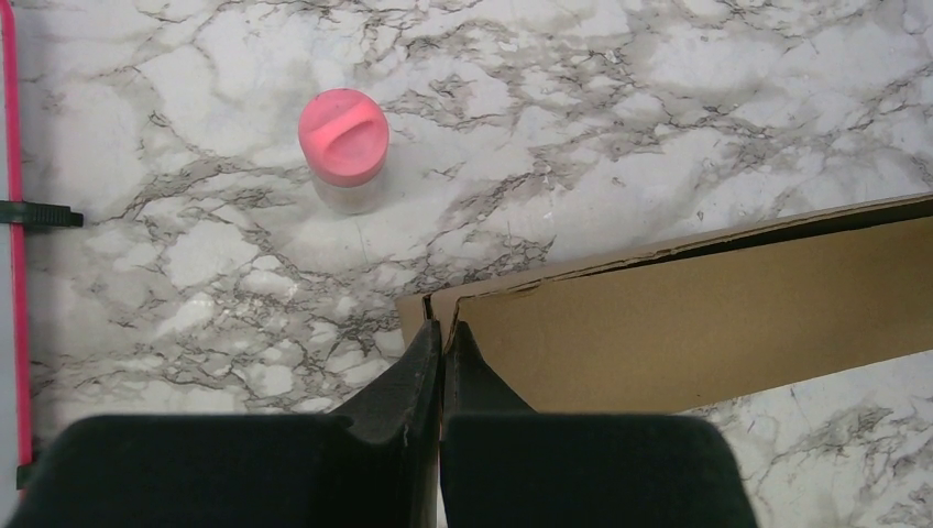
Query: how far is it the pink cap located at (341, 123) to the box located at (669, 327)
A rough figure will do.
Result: ~16 centimeters
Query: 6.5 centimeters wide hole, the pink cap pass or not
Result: yes
